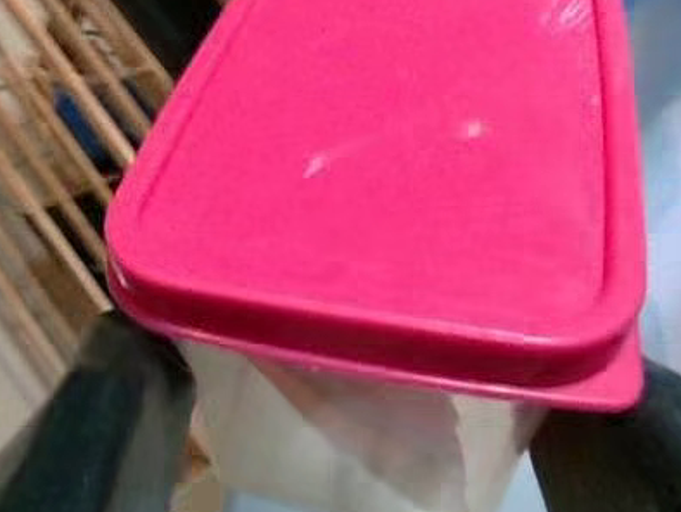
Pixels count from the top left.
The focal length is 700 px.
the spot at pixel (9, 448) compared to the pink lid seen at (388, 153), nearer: the spot at pixel (9, 448)
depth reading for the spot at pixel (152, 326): 80 millimeters
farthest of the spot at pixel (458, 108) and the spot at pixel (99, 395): the spot at pixel (458, 108)
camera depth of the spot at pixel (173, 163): 91 millimeters
